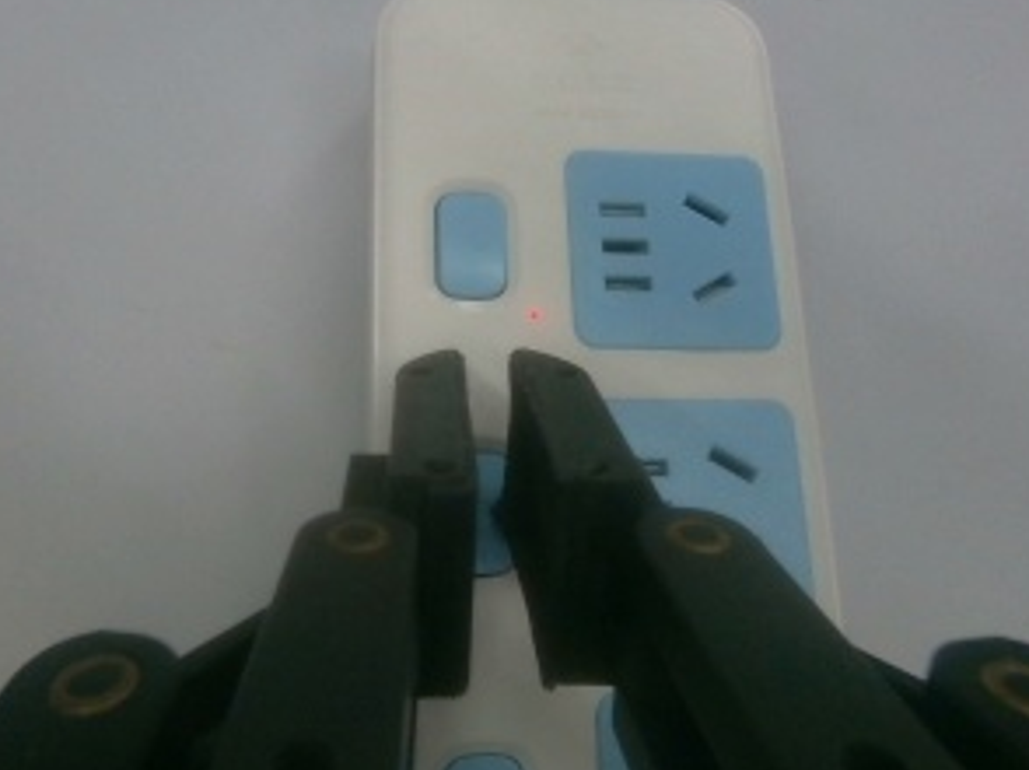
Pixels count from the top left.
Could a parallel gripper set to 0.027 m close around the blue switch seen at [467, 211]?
yes

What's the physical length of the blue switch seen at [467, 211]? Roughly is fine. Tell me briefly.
Somewhere around 0.02 m.

